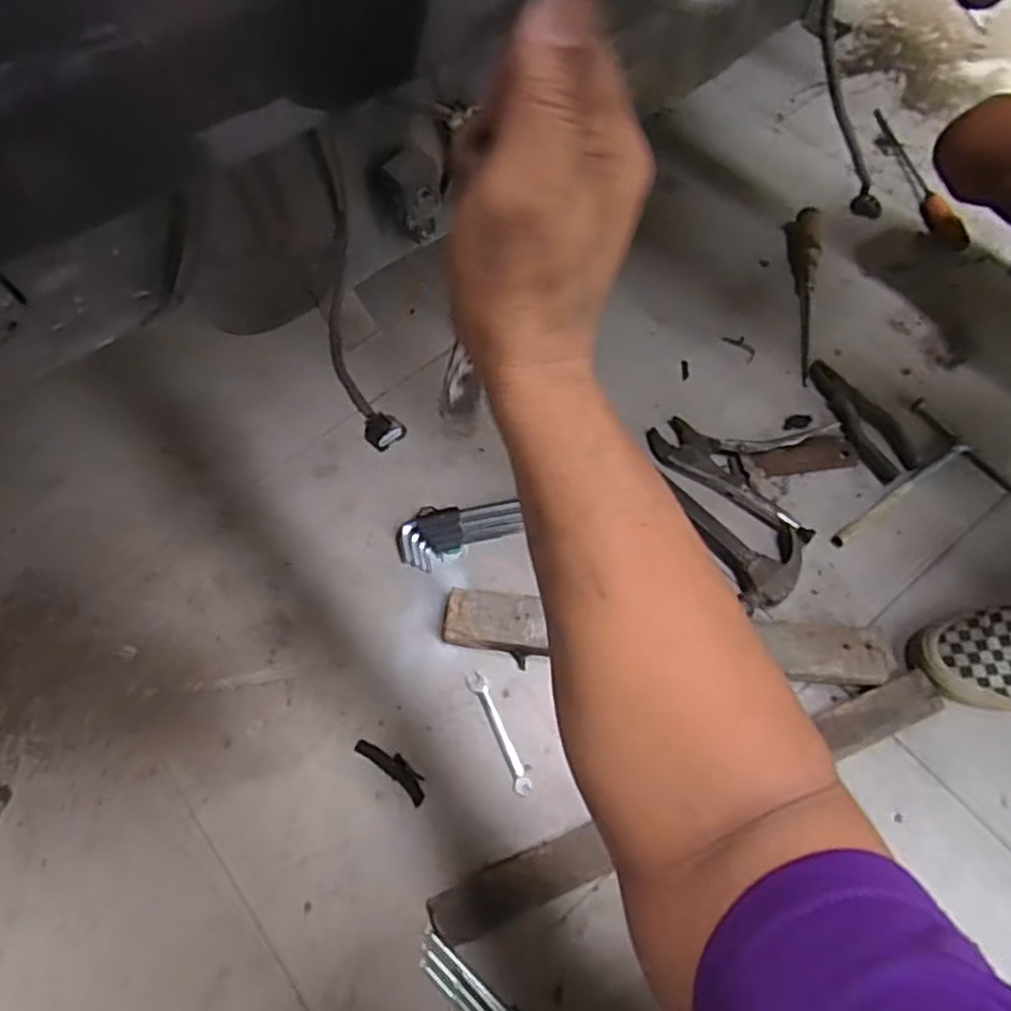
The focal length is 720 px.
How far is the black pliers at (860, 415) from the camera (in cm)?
89.8
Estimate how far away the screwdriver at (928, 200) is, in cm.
104.7
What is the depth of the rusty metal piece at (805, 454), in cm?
87.7
